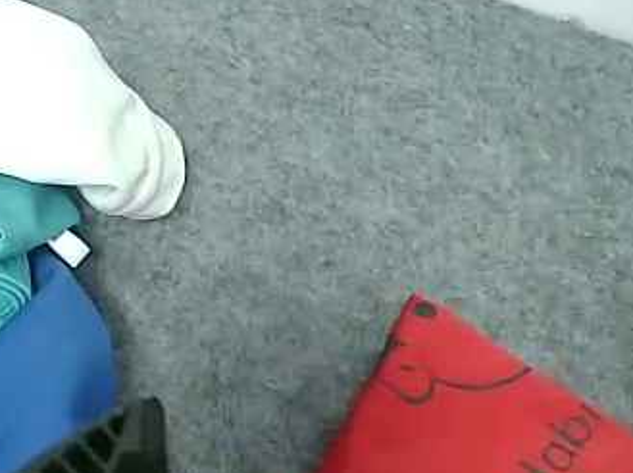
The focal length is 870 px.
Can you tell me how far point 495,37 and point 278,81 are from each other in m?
0.138

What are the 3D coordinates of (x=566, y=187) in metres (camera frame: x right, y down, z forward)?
(0.127, -0.025, 0.468)

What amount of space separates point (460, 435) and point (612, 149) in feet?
0.697

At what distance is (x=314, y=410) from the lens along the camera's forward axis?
0.361 m

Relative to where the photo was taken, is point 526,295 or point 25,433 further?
point 526,295

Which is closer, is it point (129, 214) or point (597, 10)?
point (129, 214)

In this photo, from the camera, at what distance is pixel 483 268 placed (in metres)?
0.426

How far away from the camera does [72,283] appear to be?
0.306 m

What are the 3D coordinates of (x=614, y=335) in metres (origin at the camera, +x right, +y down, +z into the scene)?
(0.141, 0.048, 0.434)

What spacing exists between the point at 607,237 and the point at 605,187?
0.030 metres

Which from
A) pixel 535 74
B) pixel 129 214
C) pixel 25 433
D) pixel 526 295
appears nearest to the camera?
pixel 25 433

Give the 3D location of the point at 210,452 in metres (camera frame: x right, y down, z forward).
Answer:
(-0.041, 0.085, 0.336)

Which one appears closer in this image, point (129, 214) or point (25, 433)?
point (25, 433)

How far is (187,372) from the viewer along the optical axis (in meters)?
0.348

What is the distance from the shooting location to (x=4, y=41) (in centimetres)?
31.0

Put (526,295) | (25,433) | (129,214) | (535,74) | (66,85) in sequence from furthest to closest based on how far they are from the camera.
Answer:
(535,74) > (526,295) > (129,214) > (66,85) > (25,433)

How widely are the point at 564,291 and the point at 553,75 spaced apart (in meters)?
0.133

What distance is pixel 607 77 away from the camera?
1.697ft

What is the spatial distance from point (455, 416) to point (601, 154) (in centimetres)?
19.8

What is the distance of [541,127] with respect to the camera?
1.583ft

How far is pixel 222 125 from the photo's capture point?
0.412 metres

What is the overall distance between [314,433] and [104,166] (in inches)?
5.44

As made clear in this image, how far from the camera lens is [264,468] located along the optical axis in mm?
341
